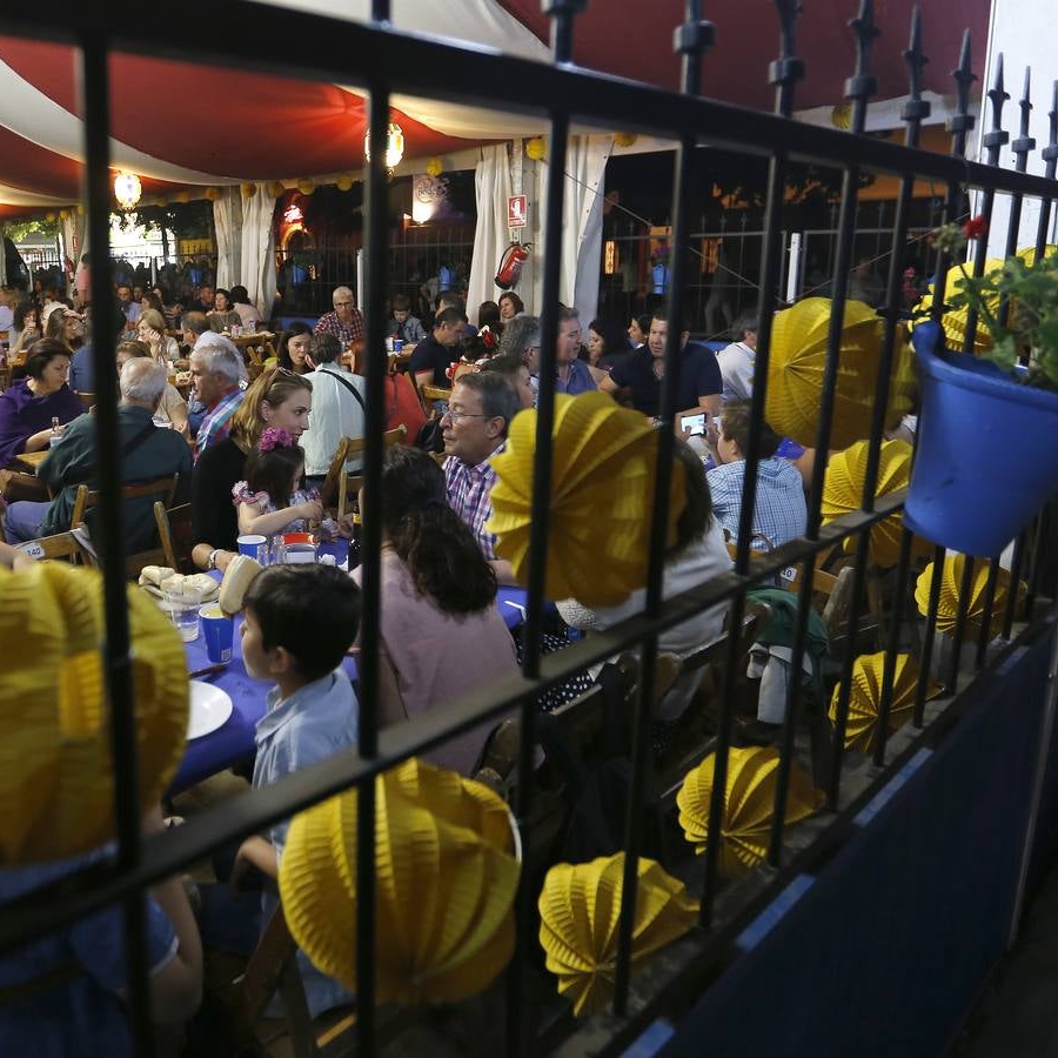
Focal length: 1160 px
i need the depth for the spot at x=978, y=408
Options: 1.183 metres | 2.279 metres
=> 1.183 metres
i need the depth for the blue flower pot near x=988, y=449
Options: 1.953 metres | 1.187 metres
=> 1.187 metres
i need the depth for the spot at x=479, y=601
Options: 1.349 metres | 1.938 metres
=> 1.938 metres
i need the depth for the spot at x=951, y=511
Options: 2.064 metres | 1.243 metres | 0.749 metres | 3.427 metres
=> 1.243 metres
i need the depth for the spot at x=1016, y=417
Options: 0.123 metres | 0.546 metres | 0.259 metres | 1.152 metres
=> 1.152 metres
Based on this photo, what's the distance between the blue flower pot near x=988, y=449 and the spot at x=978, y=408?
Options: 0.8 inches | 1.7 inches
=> 1.7 inches
